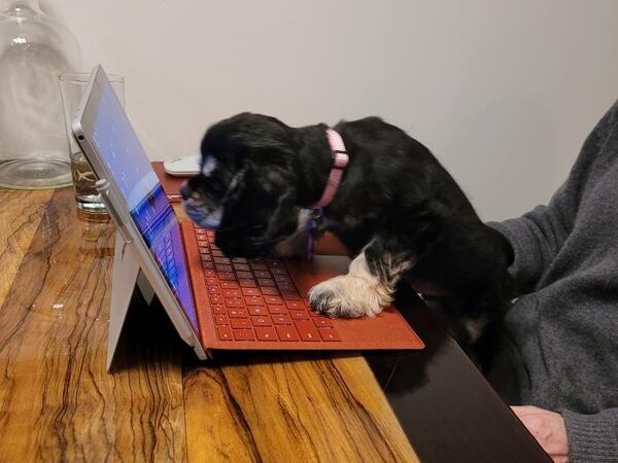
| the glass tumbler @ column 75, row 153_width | 76 millimetres |
